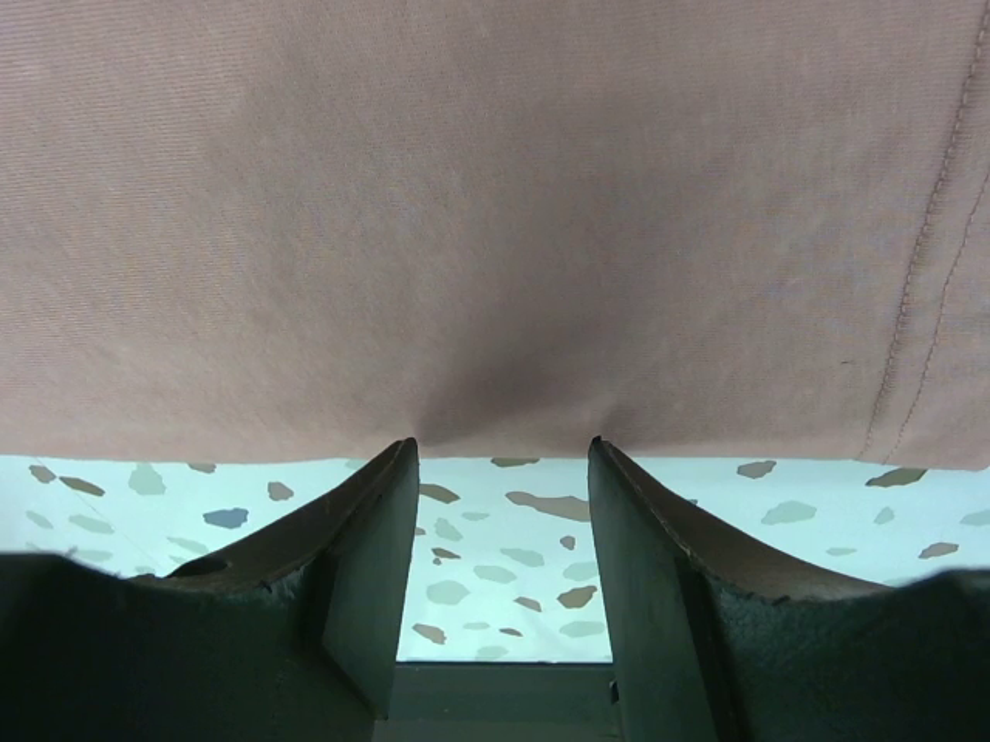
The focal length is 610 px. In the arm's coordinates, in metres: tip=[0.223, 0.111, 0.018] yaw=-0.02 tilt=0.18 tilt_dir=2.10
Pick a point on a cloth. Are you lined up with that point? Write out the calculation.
Cloth: at (307, 228)
Going straight down, the gripper lands at: (507, 415)
Gap right in the image ≈ -0.040 m
Gap up in the image ≈ 0.054 m
Image right, in the arm's axes = (cos(yaw), sin(yaw)) = (cos(-0.02), sin(-0.02)) = (1.000, -0.020)
Image up, in the arm's axes = (-sin(yaw), cos(yaw)) = (0.020, 1.000)
Move = gap right × image right + gap up × image up = -0.040 × (1.000, -0.020) + 0.054 × (0.020, 1.000) = (-0.039, 0.055) m
New position = tip + move = (0.223, 0.111) + (-0.039, 0.055) = (0.184, 0.166) m
Length of the move = √((-0.039)² + 0.055²) = 0.067 m
Lined up (within 0.02 m)? 0.067 ≥ 0.02, so no
